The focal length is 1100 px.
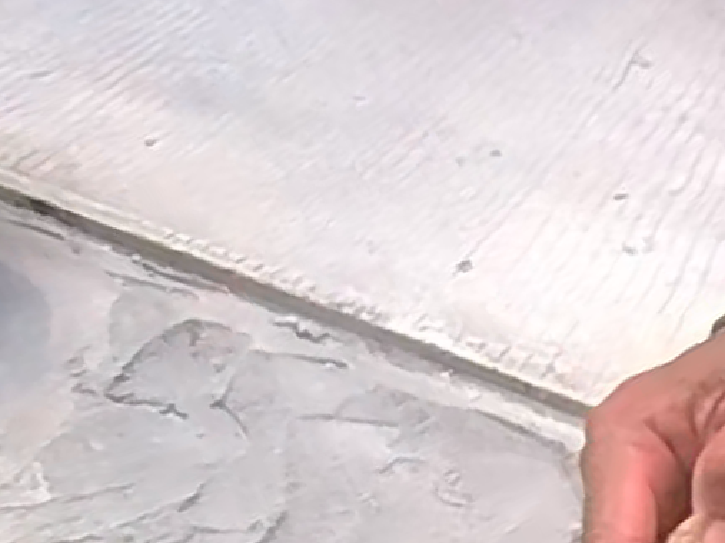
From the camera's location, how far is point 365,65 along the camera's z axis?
1.609 m

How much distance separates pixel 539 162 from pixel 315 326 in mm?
430

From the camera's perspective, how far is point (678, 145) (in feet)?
4.966

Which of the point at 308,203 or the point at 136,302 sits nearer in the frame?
the point at 136,302

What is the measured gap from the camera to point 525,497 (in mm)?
1059

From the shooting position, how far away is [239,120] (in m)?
1.480

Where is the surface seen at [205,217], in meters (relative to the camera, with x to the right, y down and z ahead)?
(-0.192, -0.065, 1.330)

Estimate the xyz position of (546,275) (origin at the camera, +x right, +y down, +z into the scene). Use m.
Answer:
(0.214, 0.004, 1.286)

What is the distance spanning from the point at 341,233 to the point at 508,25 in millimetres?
639

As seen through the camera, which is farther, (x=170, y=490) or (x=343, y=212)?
(x=343, y=212)

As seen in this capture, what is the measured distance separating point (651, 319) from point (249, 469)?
488 millimetres

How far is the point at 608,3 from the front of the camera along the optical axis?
1862 millimetres

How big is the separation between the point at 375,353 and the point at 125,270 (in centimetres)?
30.9

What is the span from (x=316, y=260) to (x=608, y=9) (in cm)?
83.6

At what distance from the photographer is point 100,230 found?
1327mm

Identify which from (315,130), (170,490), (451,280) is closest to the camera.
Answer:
(170,490)

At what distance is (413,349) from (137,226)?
0.377 m

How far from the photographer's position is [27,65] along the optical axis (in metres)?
1.576

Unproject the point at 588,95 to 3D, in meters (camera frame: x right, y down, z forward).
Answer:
(0.326, -0.256, 1.606)

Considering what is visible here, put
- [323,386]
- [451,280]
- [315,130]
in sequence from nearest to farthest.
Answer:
1. [323,386]
2. [451,280]
3. [315,130]

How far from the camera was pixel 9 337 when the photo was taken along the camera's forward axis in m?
1.170

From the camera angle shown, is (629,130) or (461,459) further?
(629,130)

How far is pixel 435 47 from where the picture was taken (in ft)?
5.492
